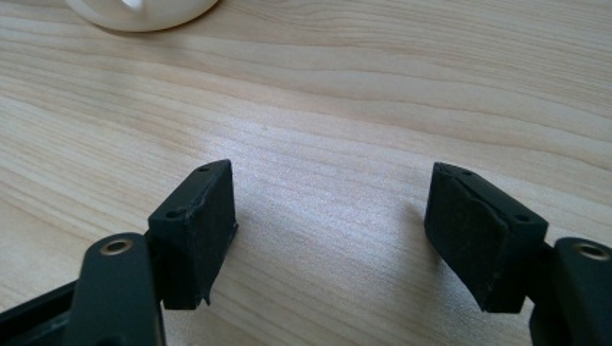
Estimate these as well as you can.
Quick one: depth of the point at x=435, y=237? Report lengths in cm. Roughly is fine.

About 9 centimetres from the camera.

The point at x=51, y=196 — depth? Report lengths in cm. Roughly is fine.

Roughly 11 centimetres from the viewpoint.

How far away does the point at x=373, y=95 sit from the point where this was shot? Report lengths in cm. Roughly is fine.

It's roughly 13 centimetres from the lens.

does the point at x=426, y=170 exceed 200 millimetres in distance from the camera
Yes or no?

no

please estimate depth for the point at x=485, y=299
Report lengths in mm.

Its depth is about 67 millimetres.

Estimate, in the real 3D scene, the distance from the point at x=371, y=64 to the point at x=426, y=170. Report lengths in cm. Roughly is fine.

Approximately 6 centimetres.

